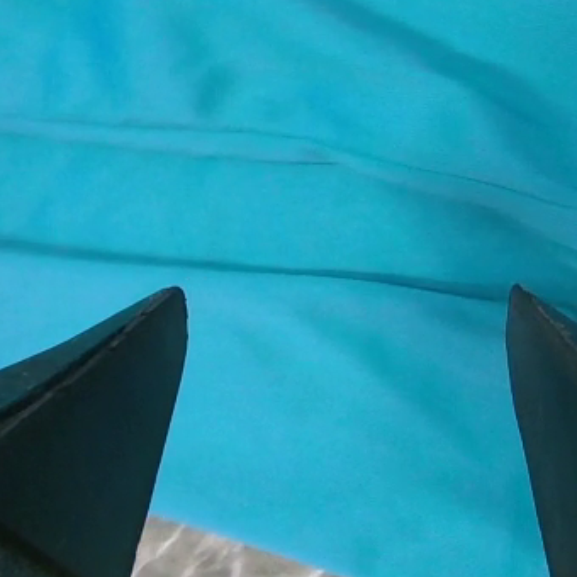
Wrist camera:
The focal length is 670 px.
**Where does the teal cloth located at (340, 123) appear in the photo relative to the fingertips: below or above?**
Above.

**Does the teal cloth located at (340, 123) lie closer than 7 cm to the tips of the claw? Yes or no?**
No.

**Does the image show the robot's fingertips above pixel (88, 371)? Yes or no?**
Yes.

